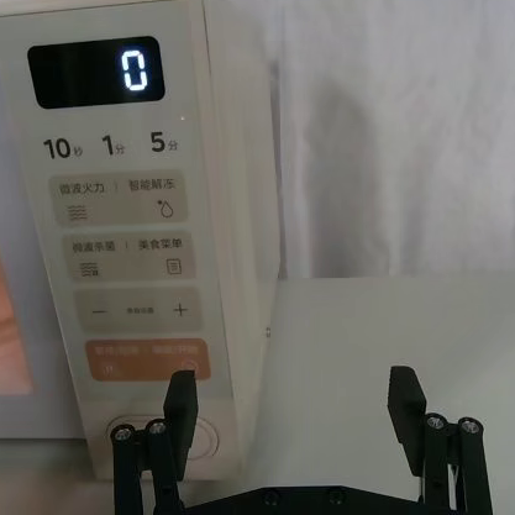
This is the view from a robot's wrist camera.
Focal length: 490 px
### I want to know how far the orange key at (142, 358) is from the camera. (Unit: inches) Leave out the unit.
9.0

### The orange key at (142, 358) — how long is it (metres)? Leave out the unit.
0.058

